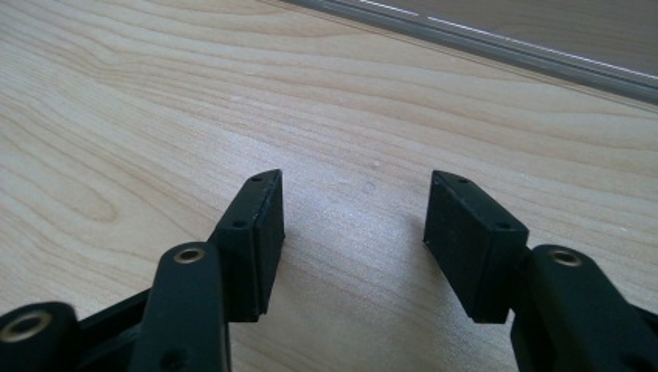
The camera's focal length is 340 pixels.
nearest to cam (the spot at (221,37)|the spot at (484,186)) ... spot at (484,186)
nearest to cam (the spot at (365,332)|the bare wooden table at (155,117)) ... spot at (365,332)
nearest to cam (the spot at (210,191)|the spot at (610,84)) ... spot at (210,191)
